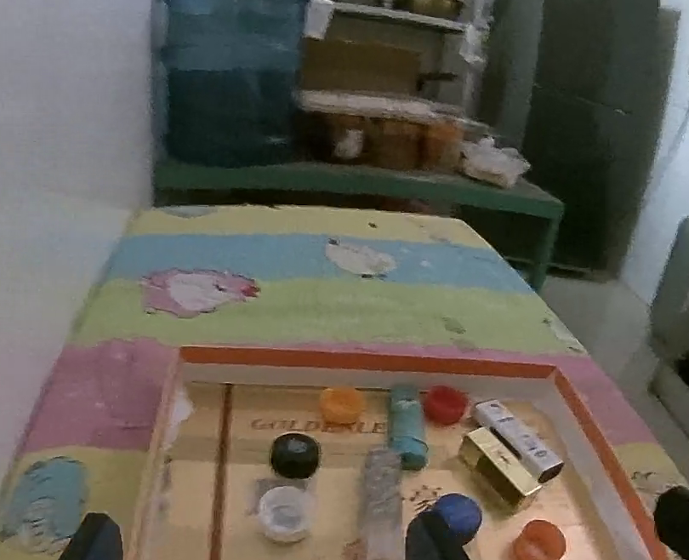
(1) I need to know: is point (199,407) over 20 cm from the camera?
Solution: Yes
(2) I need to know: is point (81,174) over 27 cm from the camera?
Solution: Yes
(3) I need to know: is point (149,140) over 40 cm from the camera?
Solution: Yes
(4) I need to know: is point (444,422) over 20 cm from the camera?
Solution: Yes
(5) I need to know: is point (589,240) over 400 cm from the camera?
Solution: No
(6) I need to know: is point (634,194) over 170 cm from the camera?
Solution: Yes
